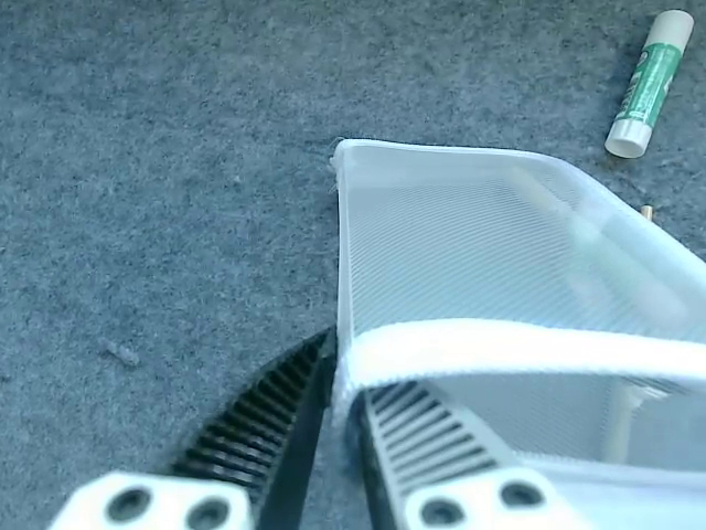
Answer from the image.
Which is the far one, point (225, 115) or point (289, 378)?
point (225, 115)
When you look at this photo, can you tell me which of the two, point (462, 192) or point (156, 499), is positioned farther away from the camera that took it?
point (462, 192)
What's the camera's distance to point (295, 416) in centimetres?
10.1
How far back from the lens is point (470, 20) in centimetres?
30.5
What depth would a depth sensor at the camera report for point (238, 152) in centimetres?
31.3
If you measured straight from point (295, 416) to point (156, 499) with a ruler, what would you get in centimetres?
3.2
